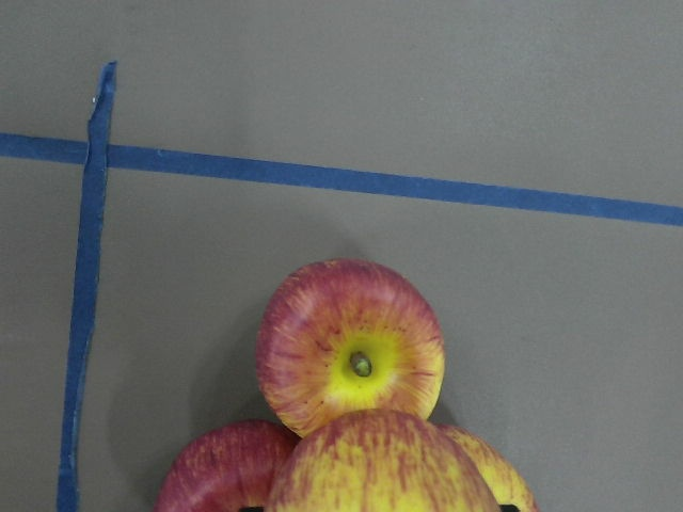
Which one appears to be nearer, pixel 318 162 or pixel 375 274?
pixel 375 274

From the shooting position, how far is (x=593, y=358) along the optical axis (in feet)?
0.785

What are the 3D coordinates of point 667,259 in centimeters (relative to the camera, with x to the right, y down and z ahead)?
(16.0, 0.0, 24.4)

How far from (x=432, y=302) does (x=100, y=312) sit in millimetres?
146

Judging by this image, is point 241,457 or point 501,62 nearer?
point 241,457

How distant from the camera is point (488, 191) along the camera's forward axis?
0.230 m

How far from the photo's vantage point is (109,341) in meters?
0.212

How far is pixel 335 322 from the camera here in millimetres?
163

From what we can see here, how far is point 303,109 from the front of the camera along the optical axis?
0.222 metres

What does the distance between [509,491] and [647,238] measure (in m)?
0.142

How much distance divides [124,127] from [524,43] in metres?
0.186

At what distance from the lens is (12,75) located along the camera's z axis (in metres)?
0.206

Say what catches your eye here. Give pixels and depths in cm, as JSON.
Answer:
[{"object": "held apple", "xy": [379, 464], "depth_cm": 12.8}]

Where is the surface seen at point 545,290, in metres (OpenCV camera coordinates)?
(0.097, 0.015, 0.235)

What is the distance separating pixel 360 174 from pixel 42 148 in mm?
135

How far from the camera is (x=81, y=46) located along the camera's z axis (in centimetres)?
21.0

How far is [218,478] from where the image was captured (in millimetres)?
171
